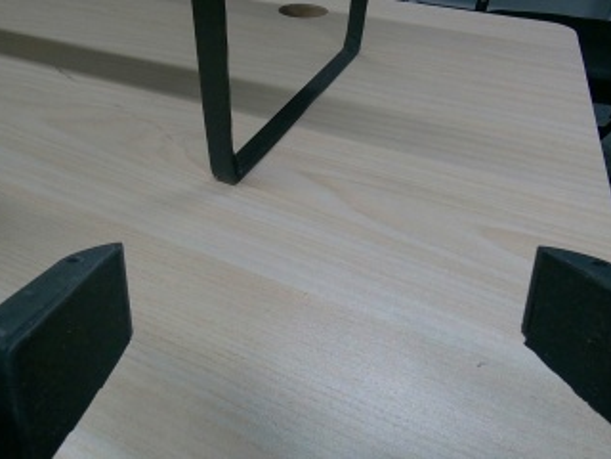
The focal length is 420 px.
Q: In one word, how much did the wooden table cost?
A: Unknown
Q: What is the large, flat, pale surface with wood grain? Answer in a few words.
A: A wooden tabletop
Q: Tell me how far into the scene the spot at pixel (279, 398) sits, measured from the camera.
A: Maybe 0.085 metres.
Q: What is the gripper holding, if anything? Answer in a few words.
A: Nothing, it's empty
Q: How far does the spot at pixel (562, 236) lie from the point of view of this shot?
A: Close to 0.128 metres.
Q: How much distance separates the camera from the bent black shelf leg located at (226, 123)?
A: About 0.121 metres.
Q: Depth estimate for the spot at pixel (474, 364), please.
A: It's roughly 0.094 metres from the lens.
